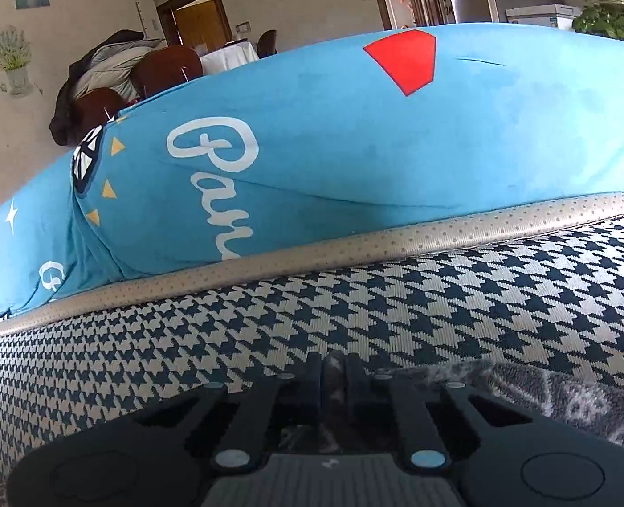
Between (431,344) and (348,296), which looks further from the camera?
(348,296)

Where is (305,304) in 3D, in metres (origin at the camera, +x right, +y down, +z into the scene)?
(-0.005, 0.034, 0.221)

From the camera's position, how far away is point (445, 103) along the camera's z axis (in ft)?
0.738

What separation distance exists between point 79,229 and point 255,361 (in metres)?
0.265

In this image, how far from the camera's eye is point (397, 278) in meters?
0.219

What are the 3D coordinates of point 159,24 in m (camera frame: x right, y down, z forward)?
(-1.426, -2.153, 2.306)

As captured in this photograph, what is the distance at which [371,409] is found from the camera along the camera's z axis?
82 millimetres

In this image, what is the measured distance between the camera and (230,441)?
2.32 inches

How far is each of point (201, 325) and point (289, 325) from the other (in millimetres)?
73

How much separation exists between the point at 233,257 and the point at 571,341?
0.264 metres

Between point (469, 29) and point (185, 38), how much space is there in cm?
424.8

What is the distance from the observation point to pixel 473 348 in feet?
0.515

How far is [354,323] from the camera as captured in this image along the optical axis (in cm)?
19.6

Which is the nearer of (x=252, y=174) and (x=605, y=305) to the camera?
(x=605, y=305)

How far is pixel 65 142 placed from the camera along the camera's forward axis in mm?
1297

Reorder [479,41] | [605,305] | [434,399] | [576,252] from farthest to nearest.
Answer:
[479,41]
[576,252]
[605,305]
[434,399]

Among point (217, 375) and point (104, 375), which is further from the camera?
point (104, 375)

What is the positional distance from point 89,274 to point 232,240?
0.623 ft

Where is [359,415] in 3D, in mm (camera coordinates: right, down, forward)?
(13, 44, 83)

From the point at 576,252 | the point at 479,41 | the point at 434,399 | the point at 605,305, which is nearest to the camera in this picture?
the point at 434,399

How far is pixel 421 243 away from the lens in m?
0.236

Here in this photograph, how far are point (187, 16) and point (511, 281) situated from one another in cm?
442.0

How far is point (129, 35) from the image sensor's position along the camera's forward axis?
117.5 cm
